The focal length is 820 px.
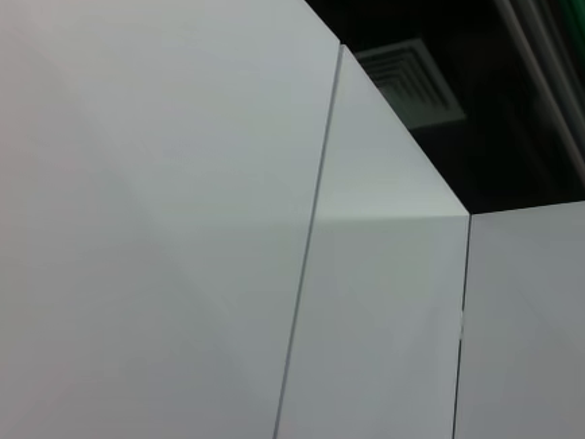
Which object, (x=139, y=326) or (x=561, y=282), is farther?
(x=561, y=282)

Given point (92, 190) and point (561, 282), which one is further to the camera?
point (561, 282)

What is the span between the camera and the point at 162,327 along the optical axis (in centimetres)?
62.3

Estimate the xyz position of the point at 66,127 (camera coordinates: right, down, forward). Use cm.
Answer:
(-15.4, -6.3, 57.7)

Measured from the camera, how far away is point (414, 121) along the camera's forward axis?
318.8cm

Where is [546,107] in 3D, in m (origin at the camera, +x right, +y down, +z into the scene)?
(0.840, -0.372, 2.718)

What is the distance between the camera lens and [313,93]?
2.800ft

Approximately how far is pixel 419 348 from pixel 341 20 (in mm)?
2015

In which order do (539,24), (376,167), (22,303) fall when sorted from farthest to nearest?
(539,24), (376,167), (22,303)

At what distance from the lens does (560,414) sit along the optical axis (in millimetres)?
958

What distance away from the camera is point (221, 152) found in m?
0.714

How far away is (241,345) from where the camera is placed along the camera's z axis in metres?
0.698

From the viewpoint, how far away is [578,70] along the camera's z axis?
2.630m

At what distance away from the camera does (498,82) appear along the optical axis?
2875 millimetres

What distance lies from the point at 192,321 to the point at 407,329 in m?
0.376

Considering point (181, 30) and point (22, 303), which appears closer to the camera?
point (22, 303)

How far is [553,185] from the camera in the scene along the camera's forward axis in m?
3.321

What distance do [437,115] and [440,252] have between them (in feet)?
6.994

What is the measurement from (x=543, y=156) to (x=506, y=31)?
710 millimetres

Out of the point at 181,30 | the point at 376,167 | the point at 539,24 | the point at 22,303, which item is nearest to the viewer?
the point at 22,303

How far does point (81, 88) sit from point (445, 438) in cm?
63.4

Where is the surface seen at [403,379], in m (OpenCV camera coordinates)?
(0.127, 0.183, 0.927)

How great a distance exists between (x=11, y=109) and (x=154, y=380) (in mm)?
215
